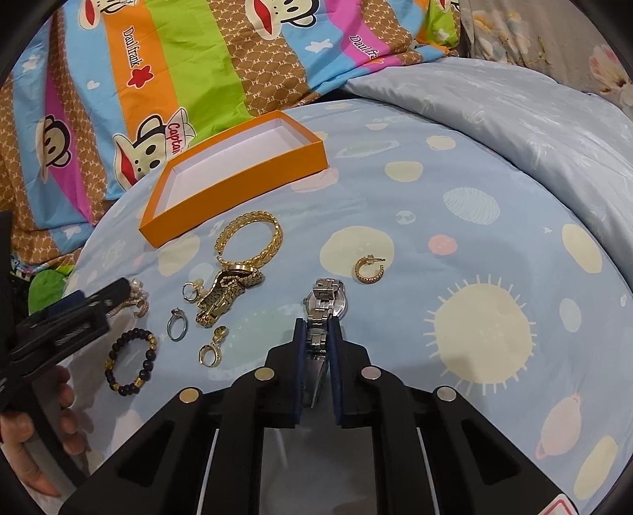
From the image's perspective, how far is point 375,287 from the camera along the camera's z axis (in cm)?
14.2

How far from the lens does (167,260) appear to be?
20.6cm

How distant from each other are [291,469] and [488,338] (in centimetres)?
12.1

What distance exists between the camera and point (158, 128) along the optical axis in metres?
0.394

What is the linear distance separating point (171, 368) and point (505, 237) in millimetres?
250

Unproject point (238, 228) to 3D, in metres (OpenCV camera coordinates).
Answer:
(-0.069, -0.033, 0.204)

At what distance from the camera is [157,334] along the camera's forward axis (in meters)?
0.155

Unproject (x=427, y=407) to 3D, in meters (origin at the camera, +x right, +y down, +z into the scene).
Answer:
(0.035, 0.046, 0.064)

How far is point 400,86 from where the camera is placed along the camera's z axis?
0.318 metres

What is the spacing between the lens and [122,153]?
14.64 inches

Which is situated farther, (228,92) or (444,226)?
(228,92)

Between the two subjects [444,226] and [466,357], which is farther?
[444,226]

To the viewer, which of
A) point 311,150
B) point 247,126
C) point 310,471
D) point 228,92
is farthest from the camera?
point 228,92

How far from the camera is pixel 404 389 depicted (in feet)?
0.222

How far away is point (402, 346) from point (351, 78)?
540mm

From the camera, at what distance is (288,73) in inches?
16.14

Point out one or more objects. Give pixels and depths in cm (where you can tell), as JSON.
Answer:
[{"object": "gold chain bracelet", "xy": [253, 242]}, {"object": "dark bead bracelet", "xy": [133, 363]}, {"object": "silver watch", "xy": [325, 305], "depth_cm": 13.3}, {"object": "gold watch", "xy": [226, 293], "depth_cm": 15.2}, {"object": "empty orange box", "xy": [253, 178], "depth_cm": 21.5}, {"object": "gold hoop earring", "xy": [369, 270]}]

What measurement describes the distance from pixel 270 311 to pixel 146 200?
33.6 cm
